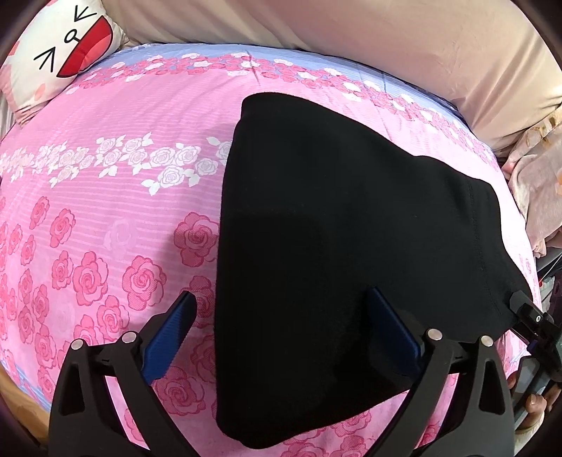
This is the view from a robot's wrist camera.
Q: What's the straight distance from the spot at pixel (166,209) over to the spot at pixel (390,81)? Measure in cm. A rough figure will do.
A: It's about 56 centimetres.
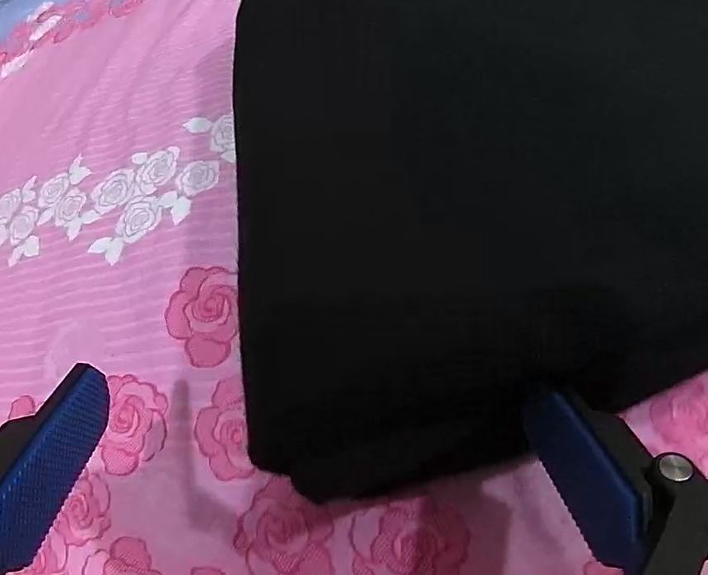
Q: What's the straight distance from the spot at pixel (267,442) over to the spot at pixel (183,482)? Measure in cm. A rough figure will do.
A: It's about 5 centimetres.
